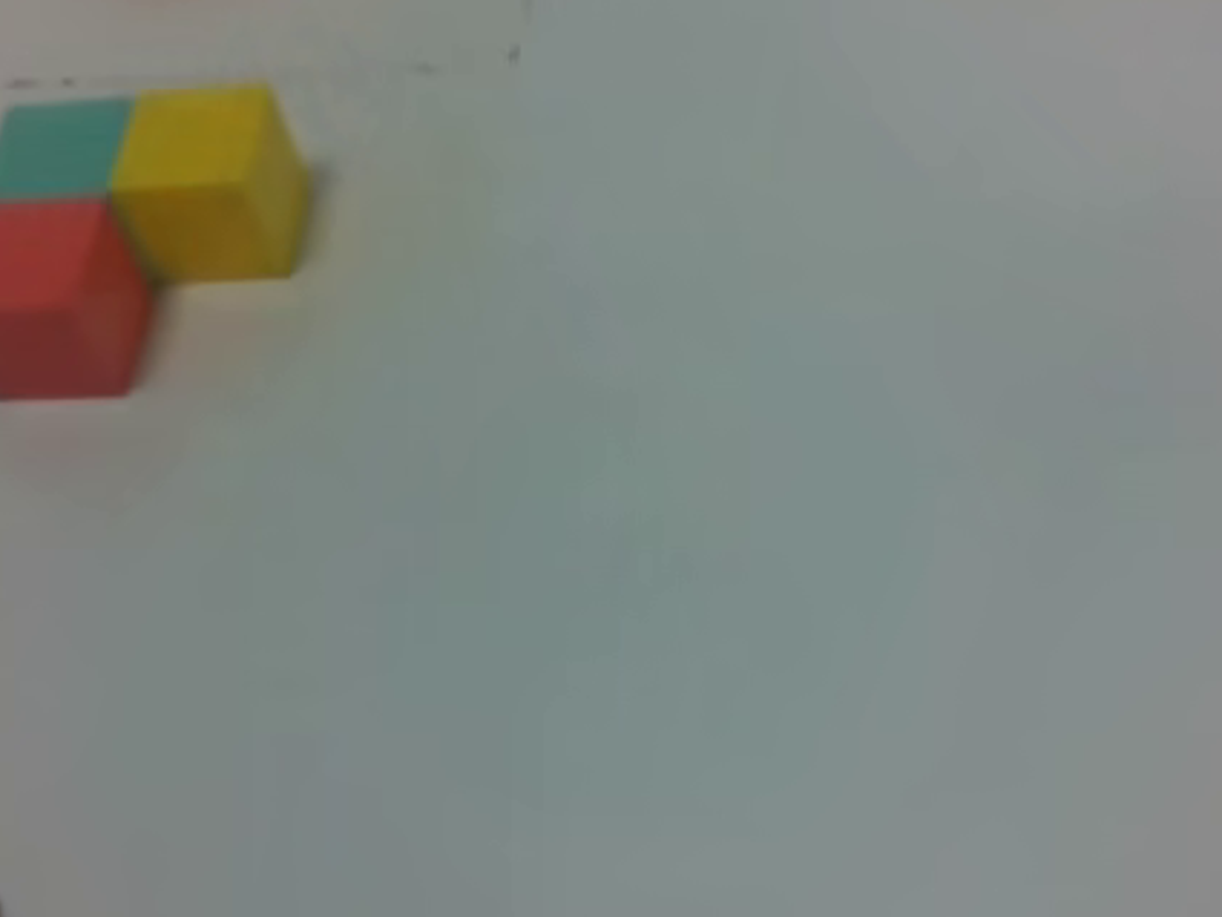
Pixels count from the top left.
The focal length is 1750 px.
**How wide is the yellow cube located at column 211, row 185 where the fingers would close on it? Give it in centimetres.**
Approximately 5.9 cm

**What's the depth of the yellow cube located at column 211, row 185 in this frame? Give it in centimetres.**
Approximately 48.8 cm

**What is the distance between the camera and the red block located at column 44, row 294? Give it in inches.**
Approximately 18.6 in

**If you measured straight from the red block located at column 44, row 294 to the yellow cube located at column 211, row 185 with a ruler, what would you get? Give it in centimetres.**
Approximately 5.5 cm

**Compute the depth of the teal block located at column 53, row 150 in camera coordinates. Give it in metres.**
Approximately 0.505 m

